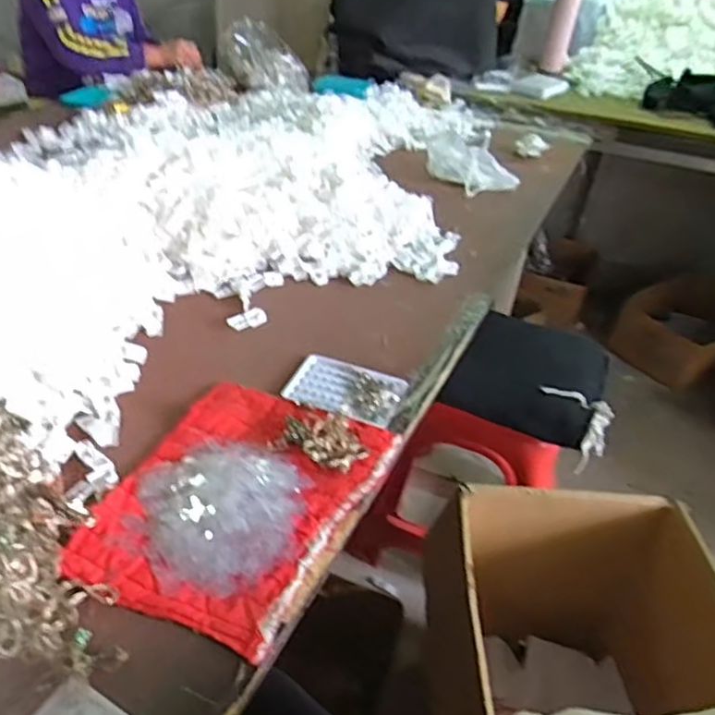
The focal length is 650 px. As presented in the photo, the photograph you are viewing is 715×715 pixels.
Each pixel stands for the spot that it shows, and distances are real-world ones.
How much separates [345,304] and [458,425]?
15.12 inches

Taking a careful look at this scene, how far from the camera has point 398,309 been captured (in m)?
1.00

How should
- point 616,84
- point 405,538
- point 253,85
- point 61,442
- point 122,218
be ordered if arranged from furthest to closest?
point 616,84 > point 253,85 > point 405,538 > point 122,218 > point 61,442

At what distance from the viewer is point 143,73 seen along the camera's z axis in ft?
5.56

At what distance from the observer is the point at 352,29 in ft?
5.53

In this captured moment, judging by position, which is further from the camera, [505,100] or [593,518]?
[505,100]

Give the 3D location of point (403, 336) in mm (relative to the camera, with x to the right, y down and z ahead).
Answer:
(64, -28, 972)

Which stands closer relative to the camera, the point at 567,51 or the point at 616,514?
the point at 616,514

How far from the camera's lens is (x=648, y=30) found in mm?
1911

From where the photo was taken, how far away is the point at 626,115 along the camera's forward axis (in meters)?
1.69

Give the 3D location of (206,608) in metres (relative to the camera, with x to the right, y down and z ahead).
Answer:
(-0.131, 0.217, 0.538)

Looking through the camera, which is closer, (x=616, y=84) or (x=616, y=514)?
(x=616, y=514)

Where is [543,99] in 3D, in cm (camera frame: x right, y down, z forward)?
(45.2, -63.5, 172.0)

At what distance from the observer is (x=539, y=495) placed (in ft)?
3.25

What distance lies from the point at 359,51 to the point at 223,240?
94.9 cm

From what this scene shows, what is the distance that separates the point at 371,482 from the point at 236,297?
0.39 meters

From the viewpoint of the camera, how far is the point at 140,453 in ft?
2.24

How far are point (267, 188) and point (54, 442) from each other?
0.57 m

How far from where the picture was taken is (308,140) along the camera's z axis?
4.075ft

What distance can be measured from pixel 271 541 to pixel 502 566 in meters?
0.65

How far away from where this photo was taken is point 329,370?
811 mm

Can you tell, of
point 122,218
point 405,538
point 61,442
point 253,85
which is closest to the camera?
point 61,442

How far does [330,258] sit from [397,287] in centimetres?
11.3
